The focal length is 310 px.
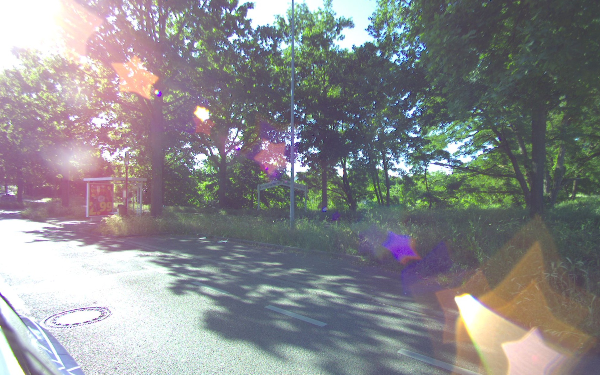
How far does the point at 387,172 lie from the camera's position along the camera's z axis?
21.6 meters

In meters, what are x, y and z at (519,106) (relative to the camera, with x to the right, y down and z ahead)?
(5.95, -2.06, 8.26)

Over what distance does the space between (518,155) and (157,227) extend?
67.4 ft

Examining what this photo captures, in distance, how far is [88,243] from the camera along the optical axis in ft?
35.1

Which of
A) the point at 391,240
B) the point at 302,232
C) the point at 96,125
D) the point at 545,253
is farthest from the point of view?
the point at 96,125

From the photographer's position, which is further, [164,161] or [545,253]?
[164,161]

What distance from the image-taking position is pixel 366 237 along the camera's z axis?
8.12 m

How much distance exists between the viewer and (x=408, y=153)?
20.4 metres

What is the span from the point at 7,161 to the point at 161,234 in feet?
115

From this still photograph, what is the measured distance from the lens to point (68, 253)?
8580 mm

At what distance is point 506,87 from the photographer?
3440 millimetres

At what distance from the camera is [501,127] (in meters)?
17.0

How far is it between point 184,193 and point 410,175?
21.7 metres

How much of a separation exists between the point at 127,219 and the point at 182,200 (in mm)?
18075

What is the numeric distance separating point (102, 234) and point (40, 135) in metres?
13.9

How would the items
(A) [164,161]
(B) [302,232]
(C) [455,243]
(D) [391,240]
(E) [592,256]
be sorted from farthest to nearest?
(A) [164,161] → (B) [302,232] → (D) [391,240] → (C) [455,243] → (E) [592,256]

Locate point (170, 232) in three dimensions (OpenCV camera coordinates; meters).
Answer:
(-4.83, 1.72, 12.06)

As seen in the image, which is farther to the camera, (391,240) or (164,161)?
(164,161)

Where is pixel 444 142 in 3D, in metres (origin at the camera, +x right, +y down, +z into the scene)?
(13.40, -3.79, 28.07)

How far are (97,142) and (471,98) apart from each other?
2519 centimetres

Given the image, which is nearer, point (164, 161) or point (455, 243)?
point (455, 243)

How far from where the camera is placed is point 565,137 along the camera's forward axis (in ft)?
56.8

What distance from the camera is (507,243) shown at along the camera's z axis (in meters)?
4.85
